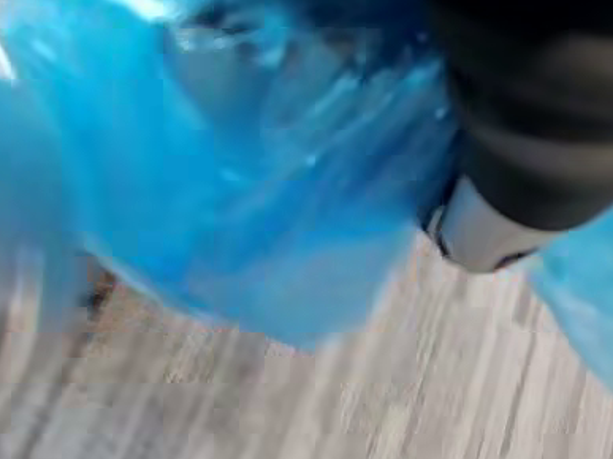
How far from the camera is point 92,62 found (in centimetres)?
7.8

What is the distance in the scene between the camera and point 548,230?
0.229ft

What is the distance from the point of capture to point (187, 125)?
0.079 m

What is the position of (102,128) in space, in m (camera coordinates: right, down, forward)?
(-0.033, -0.017, 0.085)

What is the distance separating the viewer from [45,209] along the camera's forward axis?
10.3 centimetres

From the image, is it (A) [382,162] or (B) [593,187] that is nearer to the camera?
(B) [593,187]

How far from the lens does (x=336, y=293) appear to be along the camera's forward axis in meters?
0.104

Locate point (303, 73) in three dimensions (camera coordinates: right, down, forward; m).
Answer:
(0.000, -0.023, 0.070)

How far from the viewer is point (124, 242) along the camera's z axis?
0.095 m

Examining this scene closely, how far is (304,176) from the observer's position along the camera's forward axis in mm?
79

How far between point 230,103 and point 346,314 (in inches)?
2.33

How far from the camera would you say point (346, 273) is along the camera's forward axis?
9.9 centimetres

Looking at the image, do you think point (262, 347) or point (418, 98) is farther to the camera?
point (262, 347)

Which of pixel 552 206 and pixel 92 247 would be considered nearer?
pixel 552 206

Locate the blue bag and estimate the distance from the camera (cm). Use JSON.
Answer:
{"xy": [254, 190], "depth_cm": 8.2}

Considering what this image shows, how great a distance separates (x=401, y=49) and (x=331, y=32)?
0.010 m

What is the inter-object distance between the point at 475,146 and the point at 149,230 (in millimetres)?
60

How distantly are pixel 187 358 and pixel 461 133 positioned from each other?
54.3 centimetres
